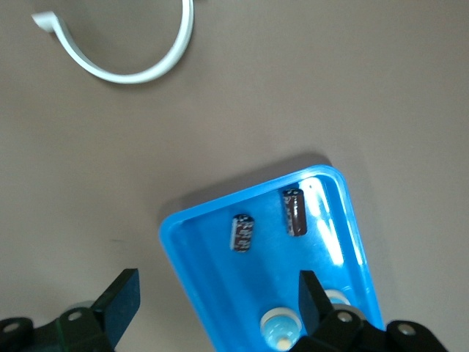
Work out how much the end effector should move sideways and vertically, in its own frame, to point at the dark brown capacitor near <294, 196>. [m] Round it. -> 0.09 meters to the right, then 0.02 meters up
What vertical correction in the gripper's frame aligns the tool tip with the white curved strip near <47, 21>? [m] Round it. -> 0.23 meters up
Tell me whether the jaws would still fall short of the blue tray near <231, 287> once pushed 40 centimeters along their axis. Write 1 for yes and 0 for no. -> 0
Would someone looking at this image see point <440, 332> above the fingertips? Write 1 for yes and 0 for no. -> 0
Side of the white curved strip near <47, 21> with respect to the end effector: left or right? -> left
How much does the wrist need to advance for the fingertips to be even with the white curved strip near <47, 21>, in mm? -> 177 millimeters
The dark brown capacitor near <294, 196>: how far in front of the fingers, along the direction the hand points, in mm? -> 216 millimeters
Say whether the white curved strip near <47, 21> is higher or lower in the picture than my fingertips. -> higher
